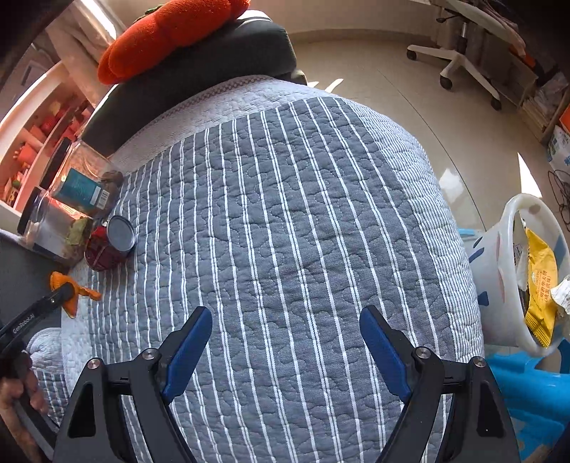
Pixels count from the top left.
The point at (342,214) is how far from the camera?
I'd say 20.7 centimeters.

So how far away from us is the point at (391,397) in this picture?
Looks like 14.5 centimeters.

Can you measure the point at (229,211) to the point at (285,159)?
It's about 8.9 centimeters.

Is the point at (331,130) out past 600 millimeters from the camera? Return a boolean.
False

